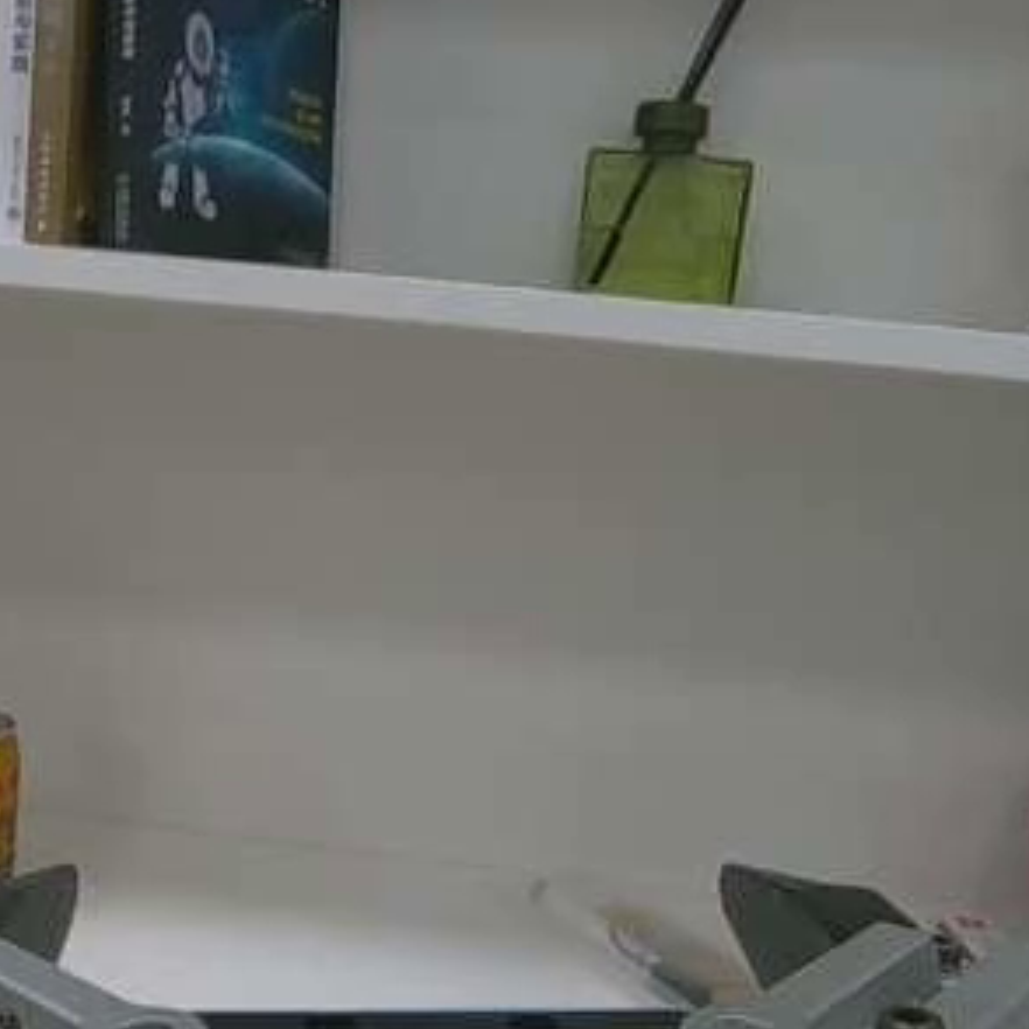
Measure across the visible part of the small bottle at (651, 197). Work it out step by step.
True span ≈ 8.4 cm
Edge pixels: (587, 189), (746, 210)
Span in the image = √((746 − 587)² + (210 − 189)²) = 160 px
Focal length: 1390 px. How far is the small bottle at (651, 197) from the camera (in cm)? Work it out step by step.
Distance from the camera = focal length × true span / span in the image = 1390 × 8.4 / 160 = 73.0 cm
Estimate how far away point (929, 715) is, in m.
0.793
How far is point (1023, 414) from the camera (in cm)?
70.8
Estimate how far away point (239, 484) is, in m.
0.816
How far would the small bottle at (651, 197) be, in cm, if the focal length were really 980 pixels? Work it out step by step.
Distance from the camera = focal length × true span / span in the image = 980 × 8.4 / 160 = 51.5 cm
